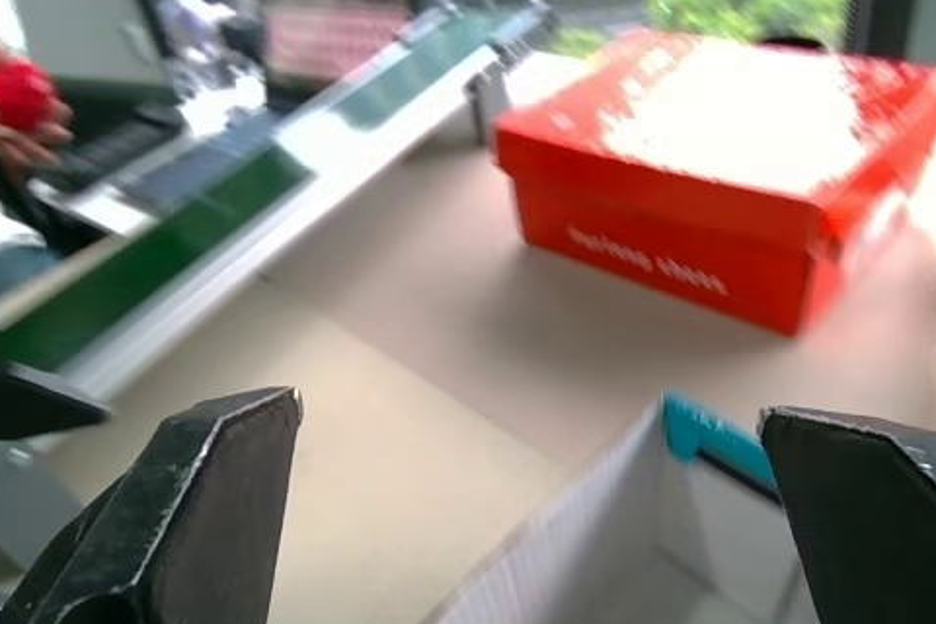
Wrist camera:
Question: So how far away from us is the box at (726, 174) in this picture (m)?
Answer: 0.38 m

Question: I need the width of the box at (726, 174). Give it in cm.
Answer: 23 cm

